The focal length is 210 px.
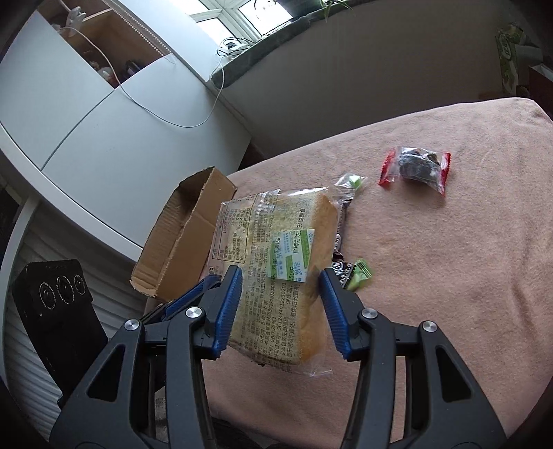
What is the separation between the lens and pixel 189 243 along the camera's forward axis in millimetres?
308

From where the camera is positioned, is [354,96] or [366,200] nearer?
[366,200]

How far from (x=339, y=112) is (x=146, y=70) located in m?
0.691

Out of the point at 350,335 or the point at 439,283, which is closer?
the point at 350,335

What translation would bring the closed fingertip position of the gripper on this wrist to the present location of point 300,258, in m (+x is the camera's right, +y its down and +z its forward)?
(0.011, -0.016, -0.019)

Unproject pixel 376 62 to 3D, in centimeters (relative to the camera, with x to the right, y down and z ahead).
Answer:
(31.1, -48.9, 48.1)

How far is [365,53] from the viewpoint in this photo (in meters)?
0.465

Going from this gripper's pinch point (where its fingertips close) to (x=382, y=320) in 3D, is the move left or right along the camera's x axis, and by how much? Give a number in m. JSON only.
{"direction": "right", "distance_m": 0.039}

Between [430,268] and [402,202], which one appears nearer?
[430,268]

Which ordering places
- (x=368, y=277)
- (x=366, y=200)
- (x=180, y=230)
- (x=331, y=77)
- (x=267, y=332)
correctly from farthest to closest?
(x=331, y=77)
(x=180, y=230)
(x=366, y=200)
(x=368, y=277)
(x=267, y=332)

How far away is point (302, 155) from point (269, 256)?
257 mm

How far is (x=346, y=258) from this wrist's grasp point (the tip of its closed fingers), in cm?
10.0

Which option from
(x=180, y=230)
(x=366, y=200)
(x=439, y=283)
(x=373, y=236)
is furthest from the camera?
(x=180, y=230)

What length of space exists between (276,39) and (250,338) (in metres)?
0.740

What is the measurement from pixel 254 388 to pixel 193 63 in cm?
95.2

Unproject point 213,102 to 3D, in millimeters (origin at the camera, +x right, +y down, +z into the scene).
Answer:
(-249, -449, 708)

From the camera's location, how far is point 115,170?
0.402 metres

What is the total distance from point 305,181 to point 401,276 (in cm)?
19.1

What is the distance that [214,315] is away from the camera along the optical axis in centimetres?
7.4

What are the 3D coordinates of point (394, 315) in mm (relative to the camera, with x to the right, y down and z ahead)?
(97, 80, 143)

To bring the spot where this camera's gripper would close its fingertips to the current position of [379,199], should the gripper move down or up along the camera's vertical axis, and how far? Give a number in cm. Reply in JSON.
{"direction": "up", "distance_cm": 5.7}

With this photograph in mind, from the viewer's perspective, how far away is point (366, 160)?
0.838ft

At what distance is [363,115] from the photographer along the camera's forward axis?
0.659 meters

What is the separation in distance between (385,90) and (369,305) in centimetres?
69.7

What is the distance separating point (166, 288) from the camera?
0.265 metres

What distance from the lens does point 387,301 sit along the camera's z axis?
15.5 centimetres

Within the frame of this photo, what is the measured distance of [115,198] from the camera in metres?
0.399
